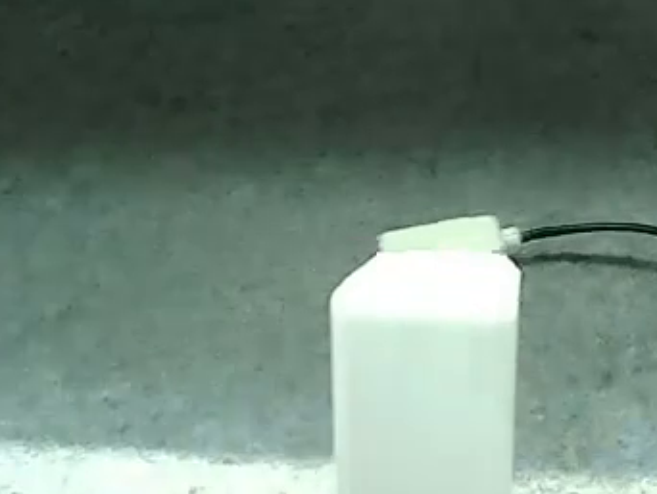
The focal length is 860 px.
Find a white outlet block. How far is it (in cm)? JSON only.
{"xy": [425, 460], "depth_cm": 10.6}
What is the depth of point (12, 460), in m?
0.376
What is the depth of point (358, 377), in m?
0.103
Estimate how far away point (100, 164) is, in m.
0.418
